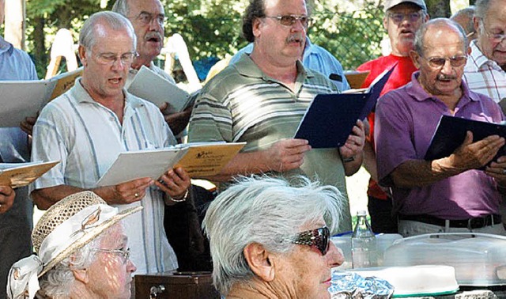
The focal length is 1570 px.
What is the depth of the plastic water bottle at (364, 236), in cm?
728.9
